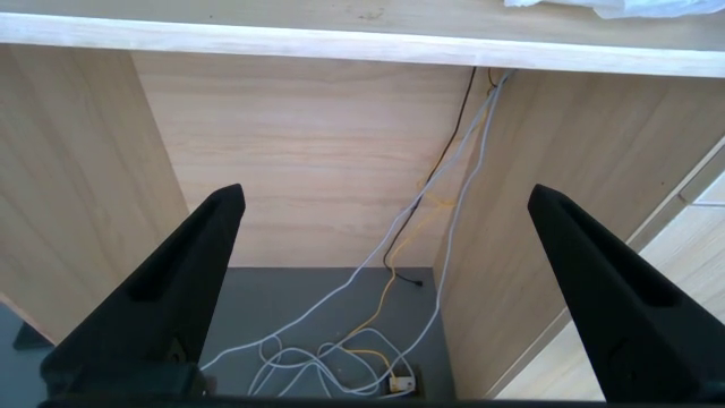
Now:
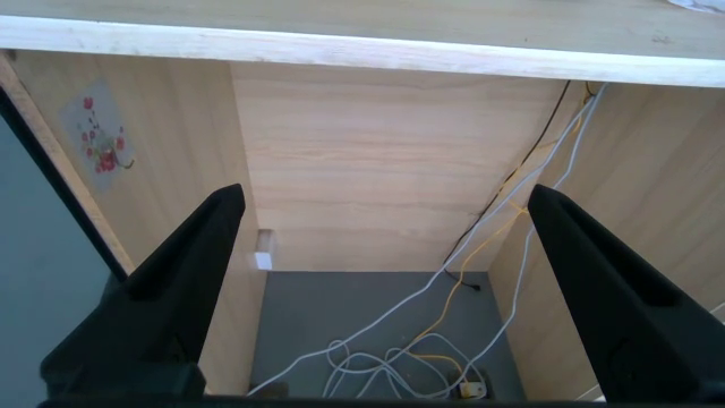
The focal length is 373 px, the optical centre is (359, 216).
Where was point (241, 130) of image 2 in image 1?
[156, 124]
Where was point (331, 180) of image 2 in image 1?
[255, 174]
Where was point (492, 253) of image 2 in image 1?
[432, 249]
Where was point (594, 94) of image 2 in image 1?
[495, 86]
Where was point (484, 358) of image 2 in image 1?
[414, 352]
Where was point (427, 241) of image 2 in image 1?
[365, 237]
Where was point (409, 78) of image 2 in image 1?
[312, 72]
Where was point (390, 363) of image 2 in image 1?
[321, 358]
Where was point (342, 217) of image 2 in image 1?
[274, 211]
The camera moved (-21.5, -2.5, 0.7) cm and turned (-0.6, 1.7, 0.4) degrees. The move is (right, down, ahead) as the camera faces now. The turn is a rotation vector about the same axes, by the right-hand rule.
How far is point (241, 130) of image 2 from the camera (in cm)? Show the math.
Match in image 1: (156, 124)
Lens distortion: small
Without the rotation = (156, 124) rotated by (0.6, -1.7, -0.4) degrees = (140, 120)
Parallax in x = 140 − 241 = -101 px
Pixels from centre = 140 − 359 = -219 px
Depth = (focal length × move right − pixels from centre × move ahead) / parallax = (373 × (-21.5) − (-219) × 0.7) / (-101) = (-8019.5 − (-153.3)) / (-101) = -7866.2 / (-101) = 77.9 cm
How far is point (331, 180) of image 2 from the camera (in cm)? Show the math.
Match in image 1: (255, 174)
Lens distortion: small
Without the rotation = (255, 174) rotated by (0.6, -1.7, -0.4) degrees = (243, 170)
Parallax in x = 243 − 331 = -88 px
Pixels from centre = 243 − 359 = -116 px
Depth = (focal length × move right − pixels from centre × move ahead) / parallax = (373 × (-21.5) − (-116) × 0.7) / (-88) = (-8019.5 − (-81.2)) / (-88) = -7938.3 / (-88) = 90.2 cm
